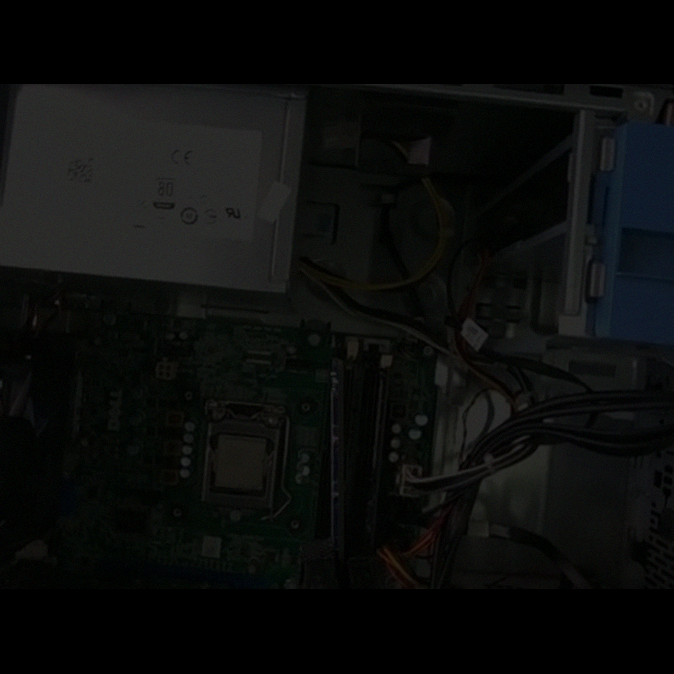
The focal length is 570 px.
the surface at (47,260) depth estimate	214 mm.
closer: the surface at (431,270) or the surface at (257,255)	The surface at (257,255).
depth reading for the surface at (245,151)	219 mm.
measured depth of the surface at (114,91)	216 mm.
